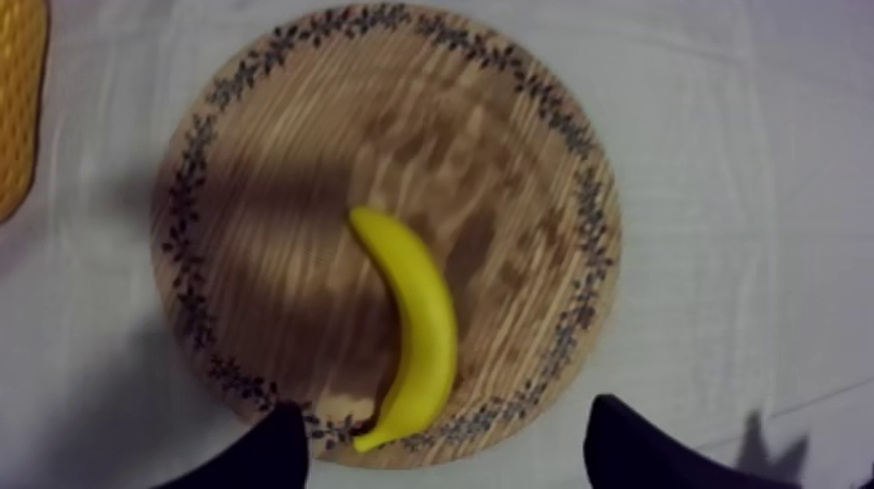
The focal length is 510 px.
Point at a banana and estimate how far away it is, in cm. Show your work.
Pixel: (414, 403)
Edges: (403, 223), (405, 435)
Size in pixels = √((405 - 403)² + (435 - 223)²) = 212 px
Actual size ≈ 14.3 cm
Distance from the camera = focal length · actual size / size in pixels = 510 · 14.3 / 212 = 34.4 cm
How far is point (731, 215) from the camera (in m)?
0.391
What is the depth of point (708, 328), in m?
0.381
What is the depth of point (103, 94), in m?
0.325
